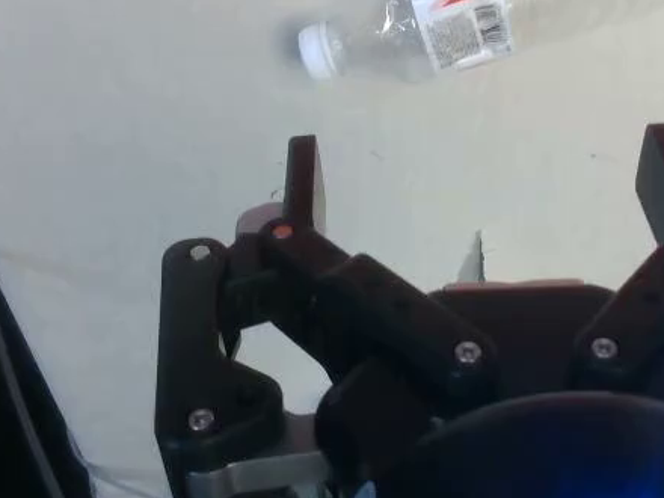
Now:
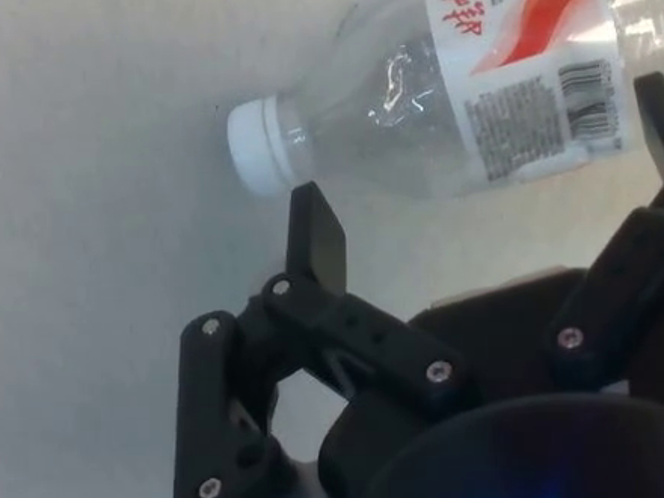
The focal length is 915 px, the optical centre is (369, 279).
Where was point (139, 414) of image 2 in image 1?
[232, 227]
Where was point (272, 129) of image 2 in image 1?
[323, 41]
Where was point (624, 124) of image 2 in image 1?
[510, 37]
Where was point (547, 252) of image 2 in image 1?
[484, 118]
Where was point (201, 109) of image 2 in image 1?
[279, 30]
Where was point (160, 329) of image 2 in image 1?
[249, 169]
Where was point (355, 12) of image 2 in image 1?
out of view
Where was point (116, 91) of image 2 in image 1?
[232, 20]
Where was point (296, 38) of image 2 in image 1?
out of view
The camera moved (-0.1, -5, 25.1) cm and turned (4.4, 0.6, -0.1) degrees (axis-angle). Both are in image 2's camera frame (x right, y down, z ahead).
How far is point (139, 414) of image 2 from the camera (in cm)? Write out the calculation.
Match in image 1: (232, 227)
Lens distortion: small
Corrected for the turn = (232, 227) rotated by (-4.4, -0.6, 0.1) degrees = (222, 297)
Disparity in y = 297 − 414 = -117 px
Pixels from centre = 297 − 279 = 18 px
Depth = (focal length × move down − pixels from centre × move ahead) / disparity = (915 × (-5) − 18 × 25.1) / (-117) = (-4575 − 451.8) / (-117) = -5026.8 / (-117) = 43.0 cm
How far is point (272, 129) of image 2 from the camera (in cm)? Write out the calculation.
Match in image 1: (323, 41)
Lens distortion: small
Corrected for the turn = (323, 41) rotated by (-4.4, -0.6, 0.1) degrees = (315, 114)
Disparity in x = 315 − 272 = 43 px
Pixels from centre = 315 − 369 = -54 px
Depth = (focal length × move right − pixels from centre × move ahead) / disparity = (915 × (-0.1) − (-54) × 25.1) / 43 = (-91.5 − (-1355.4)) / 43 = 1263.9 / 43 = 29.4 cm
